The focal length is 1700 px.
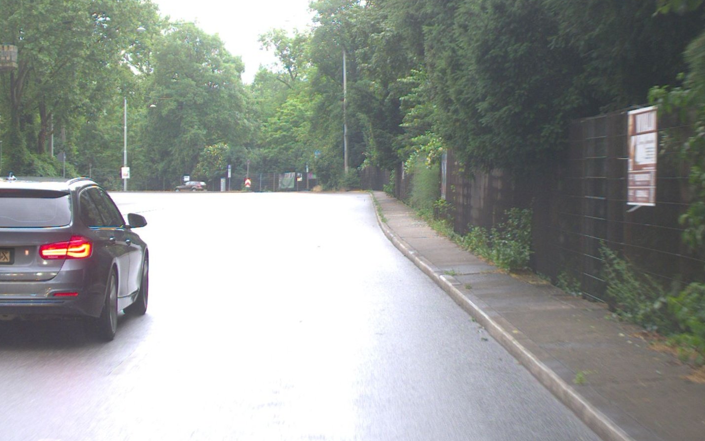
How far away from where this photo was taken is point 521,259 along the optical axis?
22379 mm

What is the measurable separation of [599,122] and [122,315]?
5.96m

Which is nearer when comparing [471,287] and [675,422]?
[675,422]

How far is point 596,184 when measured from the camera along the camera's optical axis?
714 inches

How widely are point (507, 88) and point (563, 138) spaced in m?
0.84

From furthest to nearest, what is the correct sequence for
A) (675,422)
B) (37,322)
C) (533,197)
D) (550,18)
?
1. (533,197)
2. (550,18)
3. (37,322)
4. (675,422)

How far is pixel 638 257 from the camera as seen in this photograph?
15472mm

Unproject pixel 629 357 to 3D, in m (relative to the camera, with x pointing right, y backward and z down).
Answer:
(2.08, -12.72, 1.01)

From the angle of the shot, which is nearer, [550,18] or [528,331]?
[528,331]

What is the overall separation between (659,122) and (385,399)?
4.44 metres

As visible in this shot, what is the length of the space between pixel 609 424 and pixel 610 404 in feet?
1.93

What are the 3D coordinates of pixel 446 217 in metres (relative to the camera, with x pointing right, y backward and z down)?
(2.22, -40.09, -0.07)

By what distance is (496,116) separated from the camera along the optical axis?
66.7 ft

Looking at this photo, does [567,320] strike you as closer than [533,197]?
Yes

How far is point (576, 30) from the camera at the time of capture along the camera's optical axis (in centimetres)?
1930

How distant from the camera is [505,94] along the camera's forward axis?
1915 centimetres

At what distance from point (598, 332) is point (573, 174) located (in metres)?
5.48

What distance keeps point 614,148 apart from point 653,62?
1.19 metres

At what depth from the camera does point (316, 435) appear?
32.8ft

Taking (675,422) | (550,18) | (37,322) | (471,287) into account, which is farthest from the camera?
(471,287)

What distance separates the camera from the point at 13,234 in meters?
13.4

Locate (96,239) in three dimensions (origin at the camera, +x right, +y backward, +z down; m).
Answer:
(-2.10, -13.91, 0.15)

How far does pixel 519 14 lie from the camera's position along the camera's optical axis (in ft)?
61.3
